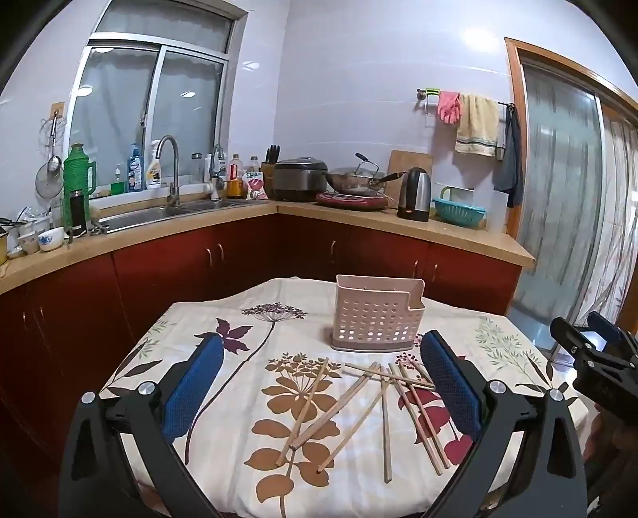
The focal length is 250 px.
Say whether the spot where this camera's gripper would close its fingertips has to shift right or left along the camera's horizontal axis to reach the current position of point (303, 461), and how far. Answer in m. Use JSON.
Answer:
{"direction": "left", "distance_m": 0.023}

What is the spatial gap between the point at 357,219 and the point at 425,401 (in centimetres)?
73.1

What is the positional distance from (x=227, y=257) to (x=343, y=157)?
100.7cm

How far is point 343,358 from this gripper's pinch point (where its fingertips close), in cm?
36.8

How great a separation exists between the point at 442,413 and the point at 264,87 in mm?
2067

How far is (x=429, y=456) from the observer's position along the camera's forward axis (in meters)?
0.25

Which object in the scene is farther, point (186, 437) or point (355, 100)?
point (355, 100)

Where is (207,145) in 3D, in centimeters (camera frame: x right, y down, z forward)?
(-78.9, -85.7, 142.0)

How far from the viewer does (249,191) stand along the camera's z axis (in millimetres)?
1281

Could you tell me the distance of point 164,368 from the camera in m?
0.37

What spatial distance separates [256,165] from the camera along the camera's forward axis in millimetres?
1360

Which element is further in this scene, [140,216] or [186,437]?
[140,216]

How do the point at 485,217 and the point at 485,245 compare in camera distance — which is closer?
the point at 485,245

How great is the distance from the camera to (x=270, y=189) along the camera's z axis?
4.440ft

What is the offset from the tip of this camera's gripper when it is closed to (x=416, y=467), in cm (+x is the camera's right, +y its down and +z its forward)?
(13.3, 24.3, 10.5)

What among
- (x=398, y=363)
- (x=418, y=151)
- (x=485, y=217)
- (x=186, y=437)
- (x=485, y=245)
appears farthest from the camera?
(x=418, y=151)

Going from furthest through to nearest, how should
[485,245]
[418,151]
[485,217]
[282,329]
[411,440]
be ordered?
[418,151]
[485,217]
[485,245]
[282,329]
[411,440]

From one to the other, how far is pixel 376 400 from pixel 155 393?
1.252 ft

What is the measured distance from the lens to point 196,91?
1.20 m

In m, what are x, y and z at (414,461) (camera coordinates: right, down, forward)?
(0.132, 0.273, 0.245)

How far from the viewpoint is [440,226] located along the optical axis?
916 mm

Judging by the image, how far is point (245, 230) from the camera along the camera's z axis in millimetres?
1013

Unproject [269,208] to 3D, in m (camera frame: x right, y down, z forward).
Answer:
(-0.237, -0.277, 1.101)

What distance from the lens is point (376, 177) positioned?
108.9 cm

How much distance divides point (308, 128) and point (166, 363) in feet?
5.46

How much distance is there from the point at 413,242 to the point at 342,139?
97.1cm

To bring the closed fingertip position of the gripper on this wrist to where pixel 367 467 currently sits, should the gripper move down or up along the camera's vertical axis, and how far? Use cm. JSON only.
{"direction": "down", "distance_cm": 23.5}
